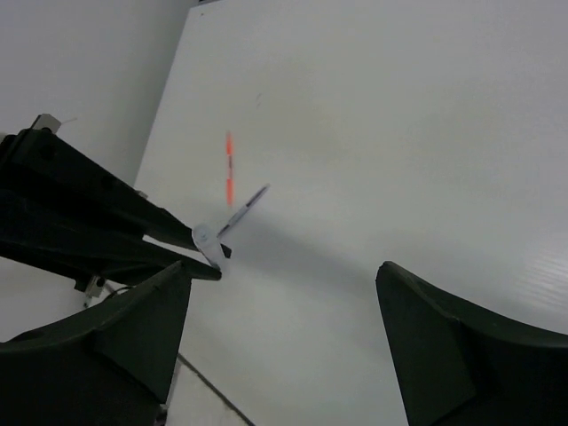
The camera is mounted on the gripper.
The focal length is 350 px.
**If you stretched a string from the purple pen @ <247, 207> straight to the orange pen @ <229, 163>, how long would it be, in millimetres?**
104 millimetres

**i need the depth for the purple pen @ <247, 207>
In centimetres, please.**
58 centimetres

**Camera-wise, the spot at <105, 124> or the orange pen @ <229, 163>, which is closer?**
the orange pen @ <229, 163>

